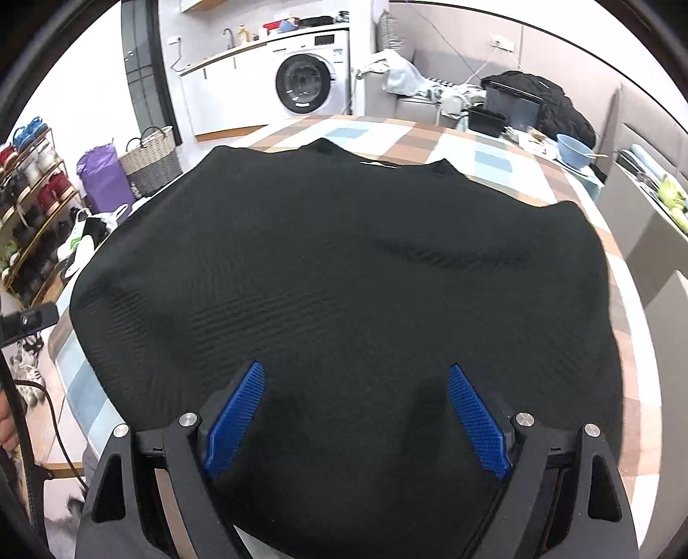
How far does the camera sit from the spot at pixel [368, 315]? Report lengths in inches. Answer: The spot at pixel [368, 315] lies at roughly 6.1 in from the camera.
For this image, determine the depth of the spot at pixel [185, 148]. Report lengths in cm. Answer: From where the picture was taken, the spot at pixel [185, 148] is about 208.3 cm away.
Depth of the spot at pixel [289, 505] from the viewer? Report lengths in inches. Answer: The z-distance from the camera to the spot at pixel [289, 505] is 3.4 in.
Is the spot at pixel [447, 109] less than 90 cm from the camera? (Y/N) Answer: N
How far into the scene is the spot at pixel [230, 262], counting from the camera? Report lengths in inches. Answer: The spot at pixel [230, 262] sits 7.4 in from the camera.
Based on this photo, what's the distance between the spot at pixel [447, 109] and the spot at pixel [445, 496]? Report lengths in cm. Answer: The vector from the spot at pixel [447, 109] to the spot at pixel [445, 496] has a length of 160.8 cm.
